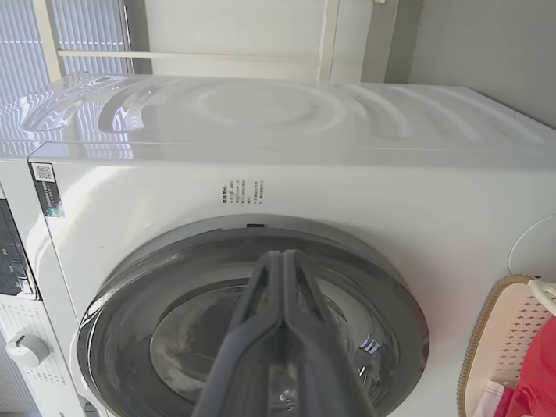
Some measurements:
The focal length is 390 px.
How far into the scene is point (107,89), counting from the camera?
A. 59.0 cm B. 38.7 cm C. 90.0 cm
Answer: A
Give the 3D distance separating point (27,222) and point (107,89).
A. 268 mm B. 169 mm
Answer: A
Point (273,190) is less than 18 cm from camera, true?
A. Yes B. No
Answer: B
